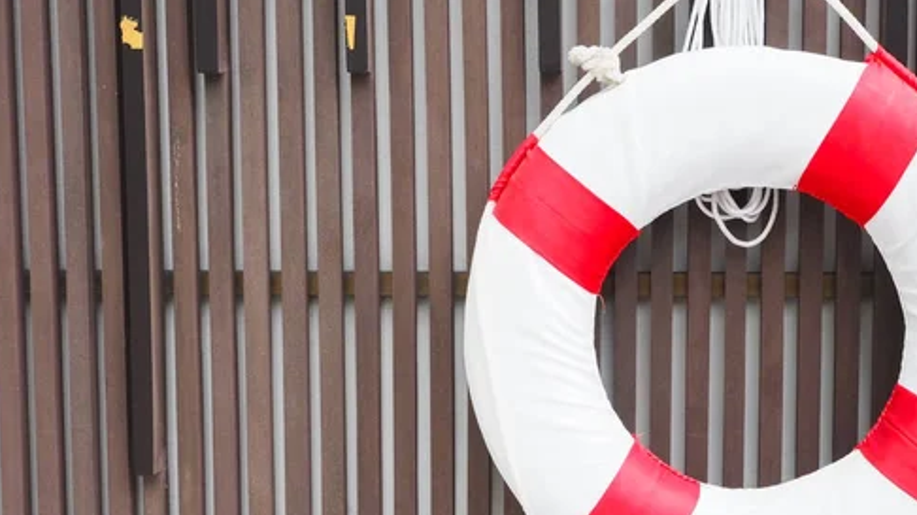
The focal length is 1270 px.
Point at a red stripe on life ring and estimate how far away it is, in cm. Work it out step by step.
Location: (870, 142)
Edges: (836, 208), (904, 70)
Size in the image = √((904 - 836)² + (208 - 70)²) = 154 px
Physical size ≈ 18.7 cm
Distance = focal length · physical size / size in the image = 1270 · 18.7 / 154 = 154.2 cm
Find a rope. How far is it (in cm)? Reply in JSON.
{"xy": [723, 21], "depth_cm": 163.9}
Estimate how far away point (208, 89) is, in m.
1.748
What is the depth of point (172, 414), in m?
1.790
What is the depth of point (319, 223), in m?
1.738
